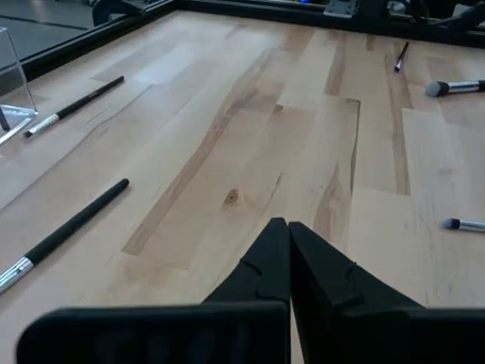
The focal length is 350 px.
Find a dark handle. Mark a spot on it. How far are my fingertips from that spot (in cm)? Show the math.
Where the fingertips would meet: pixel (292, 235), depth ≈ 11.0 cm
Dark handle: pixel (80, 219), depth ≈ 21.9 cm
Forward = object depth - fingertip depth = 21.9 - 11.0 = 10.9 cm
Right of the fingertips ≈ -12.5 cm
Down from the fingertips ≈ 0.9 cm
Total distance = √(forward² + right² + down²) = √(10.9² + (-12.5)² + 0.9²) = 16.6 cm
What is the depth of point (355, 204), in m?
0.250
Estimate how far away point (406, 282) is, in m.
0.199
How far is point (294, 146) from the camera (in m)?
0.305
